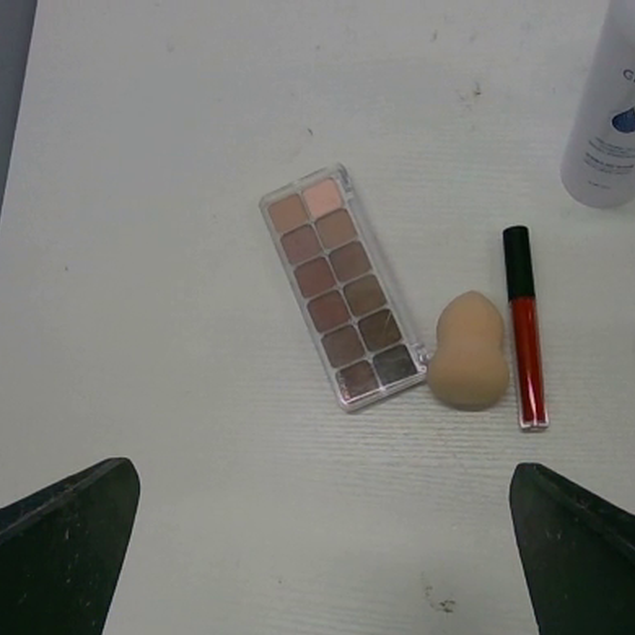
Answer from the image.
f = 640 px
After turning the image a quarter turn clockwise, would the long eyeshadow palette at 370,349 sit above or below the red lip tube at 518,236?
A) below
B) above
B
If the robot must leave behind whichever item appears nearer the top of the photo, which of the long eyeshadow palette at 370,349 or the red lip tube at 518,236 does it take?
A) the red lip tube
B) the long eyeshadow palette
B
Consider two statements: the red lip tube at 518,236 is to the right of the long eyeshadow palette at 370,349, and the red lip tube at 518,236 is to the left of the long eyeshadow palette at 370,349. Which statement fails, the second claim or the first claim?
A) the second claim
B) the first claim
A
